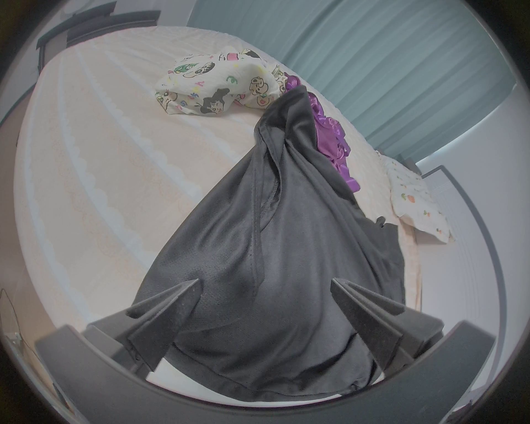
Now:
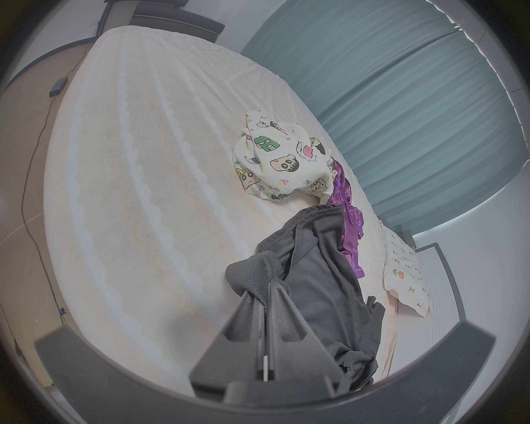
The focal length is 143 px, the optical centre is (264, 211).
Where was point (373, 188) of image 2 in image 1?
[361, 121]
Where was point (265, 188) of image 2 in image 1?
[186, 101]
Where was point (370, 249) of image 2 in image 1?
[369, 173]
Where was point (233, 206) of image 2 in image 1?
[148, 124]
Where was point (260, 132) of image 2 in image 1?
[181, 63]
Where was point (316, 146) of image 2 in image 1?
[246, 53]
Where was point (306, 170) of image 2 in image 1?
[226, 66]
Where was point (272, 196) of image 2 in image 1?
[201, 109]
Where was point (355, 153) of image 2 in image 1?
[332, 88]
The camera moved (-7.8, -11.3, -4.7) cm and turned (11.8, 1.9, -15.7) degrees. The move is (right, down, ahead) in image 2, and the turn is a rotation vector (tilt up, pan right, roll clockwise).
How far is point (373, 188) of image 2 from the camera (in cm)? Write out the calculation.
In image 1: (361, 121)
Lens distortion: too large to triangulate
Estimated depth: about 125.2 cm
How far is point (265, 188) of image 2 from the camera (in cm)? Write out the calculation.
In image 1: (186, 101)
Lens distortion: too large to triangulate
Estimated depth: about 23.7 cm
